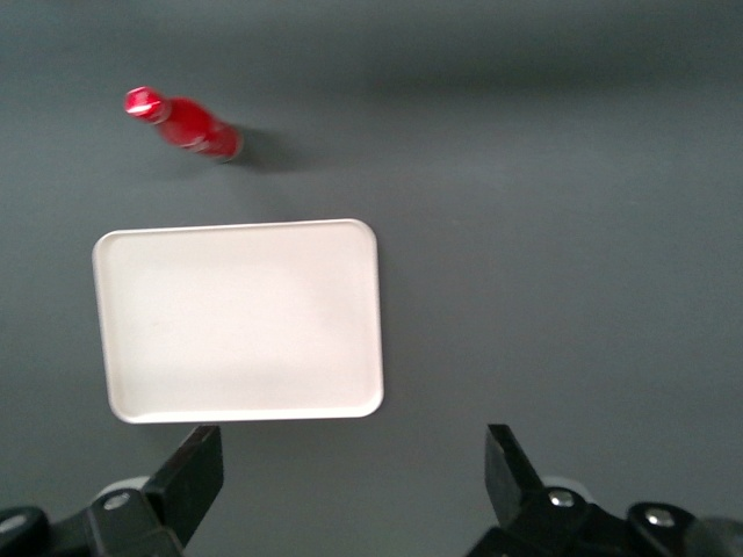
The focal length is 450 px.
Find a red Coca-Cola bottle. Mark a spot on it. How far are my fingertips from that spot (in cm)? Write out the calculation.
Where the fingertips would meet: at (348, 432), depth ≈ 15.5 cm
Red Coca-Cola bottle: at (181, 121), depth ≈ 45.3 cm
Ahead = object depth - fingertip depth = 45.3 - 15.5 = 29.8 cm
Right of the fingertips ≈ -18.9 cm
Down from the fingertips ≈ -21.4 cm
Straight-line distance = √(ahead² + right² + down²) = √(29.8² + (-18.9)² + (-21.4)²) = 41.3 cm
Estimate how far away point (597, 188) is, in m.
0.581
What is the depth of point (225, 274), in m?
0.604
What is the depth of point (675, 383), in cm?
60.5
